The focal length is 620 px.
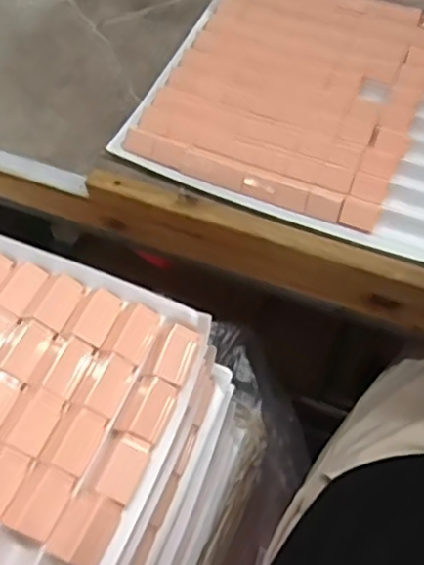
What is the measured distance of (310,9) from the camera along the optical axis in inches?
25.50

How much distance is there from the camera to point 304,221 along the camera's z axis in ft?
1.77

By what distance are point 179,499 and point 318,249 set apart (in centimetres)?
22.0

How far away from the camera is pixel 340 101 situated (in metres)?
0.59

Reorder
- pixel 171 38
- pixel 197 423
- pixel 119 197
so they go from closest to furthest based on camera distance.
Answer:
pixel 197 423 < pixel 119 197 < pixel 171 38

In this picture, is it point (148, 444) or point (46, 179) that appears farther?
point (46, 179)

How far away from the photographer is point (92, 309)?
17.16 inches

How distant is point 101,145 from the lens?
61.3cm

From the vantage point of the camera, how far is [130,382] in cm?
41.3

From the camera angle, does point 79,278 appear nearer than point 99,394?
No

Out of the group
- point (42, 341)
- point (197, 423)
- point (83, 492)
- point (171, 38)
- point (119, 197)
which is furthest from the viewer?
point (171, 38)

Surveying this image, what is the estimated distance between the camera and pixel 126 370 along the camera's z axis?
41.5cm

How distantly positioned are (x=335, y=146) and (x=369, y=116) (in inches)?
2.04

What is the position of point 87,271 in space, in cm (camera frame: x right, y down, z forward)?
(-8.6, -0.9, 45.4)

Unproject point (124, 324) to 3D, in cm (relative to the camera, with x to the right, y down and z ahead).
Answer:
(-5.7, 2.7, 43.4)

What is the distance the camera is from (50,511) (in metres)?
0.38

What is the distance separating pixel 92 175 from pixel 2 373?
0.21 meters

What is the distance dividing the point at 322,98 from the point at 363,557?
408mm

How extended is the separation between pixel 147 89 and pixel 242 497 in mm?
429

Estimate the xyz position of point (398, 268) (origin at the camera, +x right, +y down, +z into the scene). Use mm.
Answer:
(153, -11, 496)

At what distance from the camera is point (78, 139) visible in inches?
24.41

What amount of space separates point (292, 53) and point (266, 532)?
0.51 metres
